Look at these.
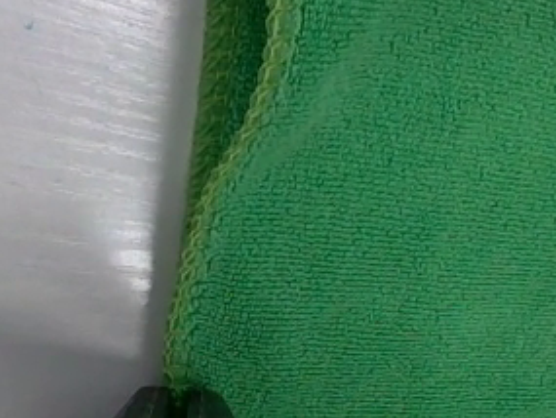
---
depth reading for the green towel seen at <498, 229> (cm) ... 16.3
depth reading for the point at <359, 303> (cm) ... 15.2
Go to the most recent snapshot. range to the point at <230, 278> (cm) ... 13.9
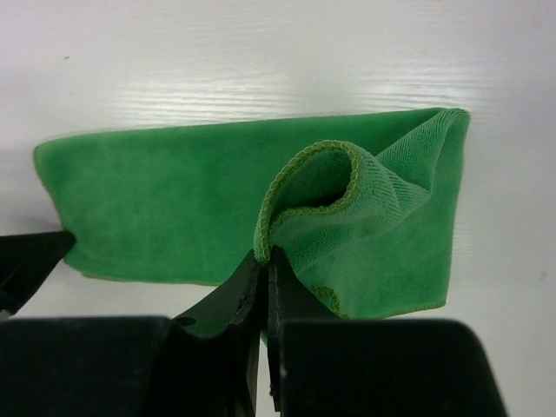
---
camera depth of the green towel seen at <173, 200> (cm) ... 31.3
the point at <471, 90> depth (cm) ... 24.7
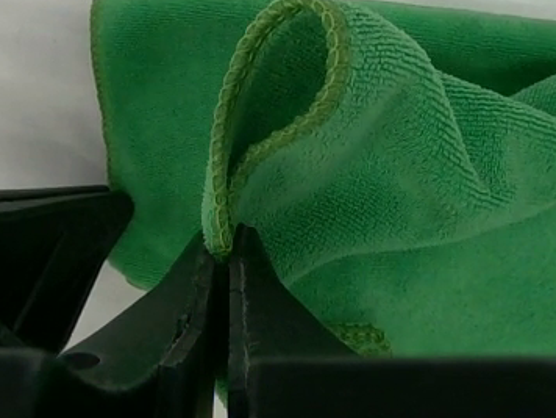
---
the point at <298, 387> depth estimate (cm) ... 3.4
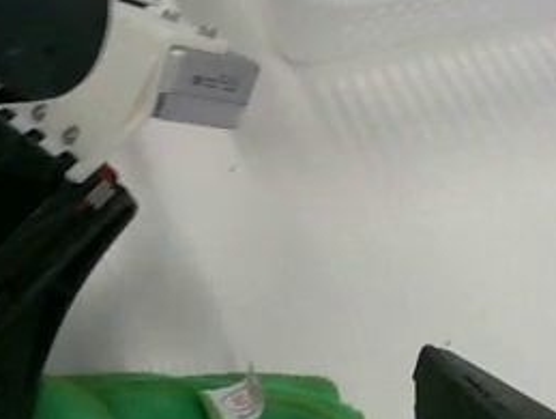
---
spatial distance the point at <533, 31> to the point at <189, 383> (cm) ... 28.2
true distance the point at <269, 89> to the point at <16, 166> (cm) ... 22.1
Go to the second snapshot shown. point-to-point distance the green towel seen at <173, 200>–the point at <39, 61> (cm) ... 16.3
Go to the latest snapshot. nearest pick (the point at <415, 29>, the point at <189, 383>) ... point at <189, 383>
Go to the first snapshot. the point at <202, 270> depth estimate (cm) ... 13.5
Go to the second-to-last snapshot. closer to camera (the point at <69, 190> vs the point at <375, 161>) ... point at <375, 161>
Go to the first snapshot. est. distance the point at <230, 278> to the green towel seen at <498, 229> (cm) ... 5.9
